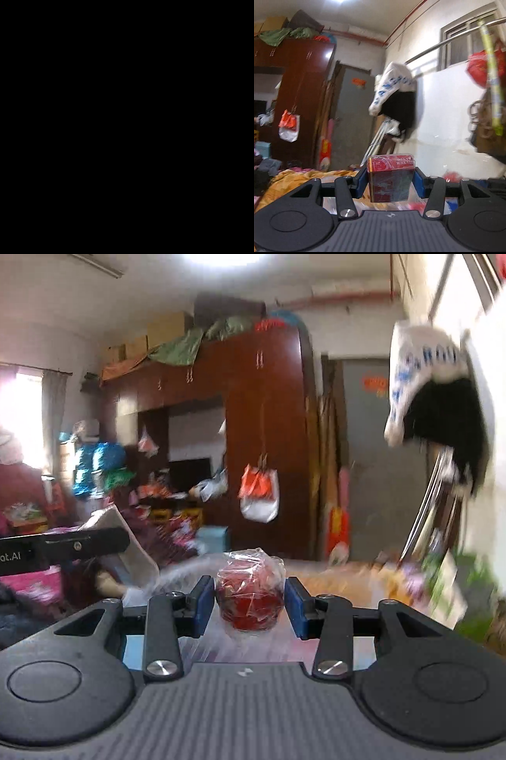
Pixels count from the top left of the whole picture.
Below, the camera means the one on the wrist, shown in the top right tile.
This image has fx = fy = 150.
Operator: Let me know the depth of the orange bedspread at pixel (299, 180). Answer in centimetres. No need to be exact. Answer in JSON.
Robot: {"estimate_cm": 97}
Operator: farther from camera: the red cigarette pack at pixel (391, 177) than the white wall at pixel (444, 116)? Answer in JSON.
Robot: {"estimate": false}
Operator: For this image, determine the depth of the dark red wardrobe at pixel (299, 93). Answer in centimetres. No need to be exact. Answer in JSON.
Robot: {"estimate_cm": 207}
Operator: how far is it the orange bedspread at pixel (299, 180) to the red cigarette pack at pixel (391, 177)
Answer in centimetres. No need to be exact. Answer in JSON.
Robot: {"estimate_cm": 113}
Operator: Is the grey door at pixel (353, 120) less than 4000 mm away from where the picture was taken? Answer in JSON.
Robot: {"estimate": true}
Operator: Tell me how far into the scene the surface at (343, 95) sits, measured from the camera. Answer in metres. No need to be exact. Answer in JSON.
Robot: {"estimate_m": 2.64}
